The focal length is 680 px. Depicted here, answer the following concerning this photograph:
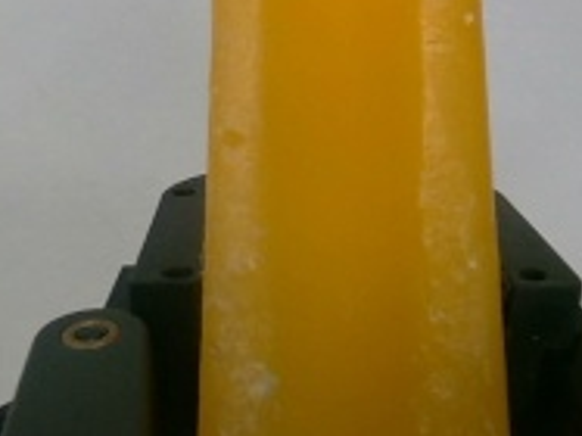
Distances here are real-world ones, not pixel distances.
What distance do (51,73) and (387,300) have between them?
0.166 metres

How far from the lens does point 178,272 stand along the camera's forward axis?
0.086 metres

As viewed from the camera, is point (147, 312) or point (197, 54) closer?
point (147, 312)

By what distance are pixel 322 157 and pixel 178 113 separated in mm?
138

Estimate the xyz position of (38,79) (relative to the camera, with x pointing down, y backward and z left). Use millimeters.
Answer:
(-42, -205, 76)

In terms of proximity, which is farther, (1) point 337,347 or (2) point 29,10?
(2) point 29,10

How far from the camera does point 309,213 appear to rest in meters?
0.074

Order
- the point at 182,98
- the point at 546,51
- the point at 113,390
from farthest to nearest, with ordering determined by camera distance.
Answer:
the point at 546,51 > the point at 182,98 > the point at 113,390

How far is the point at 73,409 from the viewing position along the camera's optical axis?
64mm

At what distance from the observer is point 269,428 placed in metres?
0.069

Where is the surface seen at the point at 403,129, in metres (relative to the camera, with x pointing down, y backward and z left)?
(-0.010, -0.077, -0.013)

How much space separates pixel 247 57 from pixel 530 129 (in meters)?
0.161

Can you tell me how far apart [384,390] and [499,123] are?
0.166 metres

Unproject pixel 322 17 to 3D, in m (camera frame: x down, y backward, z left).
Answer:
(-0.023, -0.080, -0.004)

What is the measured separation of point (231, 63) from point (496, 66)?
0.166 metres

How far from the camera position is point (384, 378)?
0.229ft

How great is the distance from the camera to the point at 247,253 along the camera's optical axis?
74mm

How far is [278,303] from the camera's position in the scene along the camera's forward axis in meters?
0.072

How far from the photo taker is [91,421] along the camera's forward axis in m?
0.062

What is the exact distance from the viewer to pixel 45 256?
186 mm

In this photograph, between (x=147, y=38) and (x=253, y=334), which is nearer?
(x=253, y=334)

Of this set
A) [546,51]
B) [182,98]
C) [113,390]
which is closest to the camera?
[113,390]

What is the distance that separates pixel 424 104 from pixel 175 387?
0.046 m
